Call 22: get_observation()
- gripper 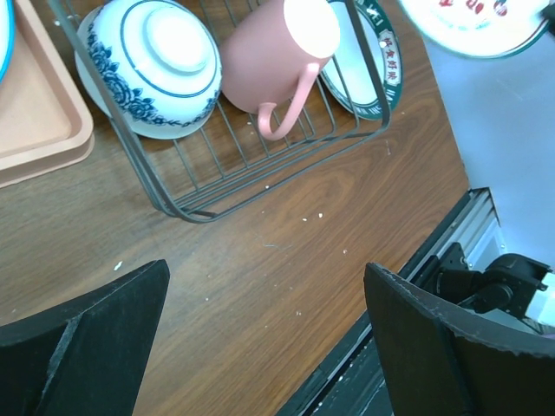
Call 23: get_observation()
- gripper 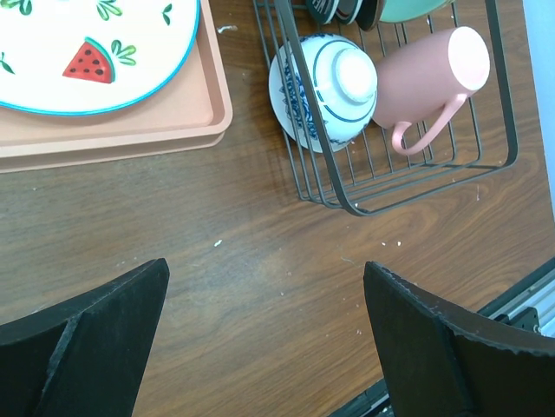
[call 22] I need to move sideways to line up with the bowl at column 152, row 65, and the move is 0.084 meters to the left.
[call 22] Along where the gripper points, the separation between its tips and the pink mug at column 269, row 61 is 0.196 meters.
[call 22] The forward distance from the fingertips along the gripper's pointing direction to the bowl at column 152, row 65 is 0.156 meters.
